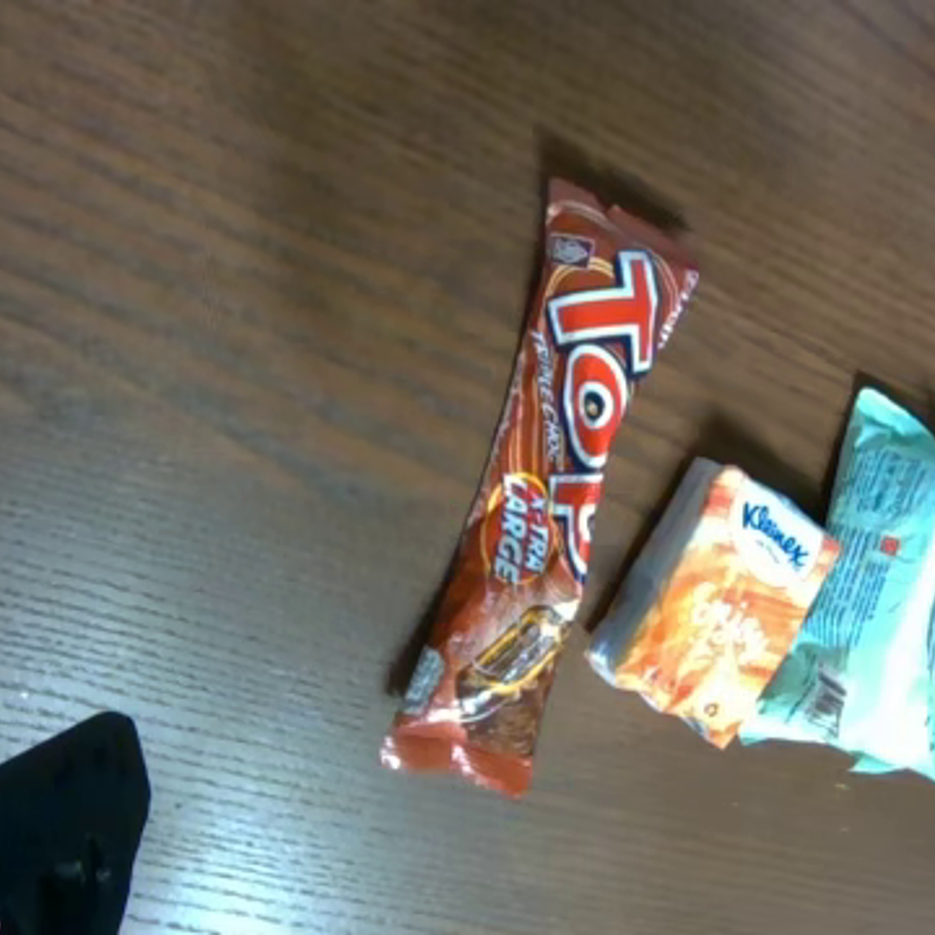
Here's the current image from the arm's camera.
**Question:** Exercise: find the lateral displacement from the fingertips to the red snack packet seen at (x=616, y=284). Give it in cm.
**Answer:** 2.1 right

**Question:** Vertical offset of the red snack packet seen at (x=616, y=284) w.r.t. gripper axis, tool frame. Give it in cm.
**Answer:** 1.7 up

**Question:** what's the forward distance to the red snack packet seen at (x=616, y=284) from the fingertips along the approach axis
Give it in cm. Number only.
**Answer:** 15.4

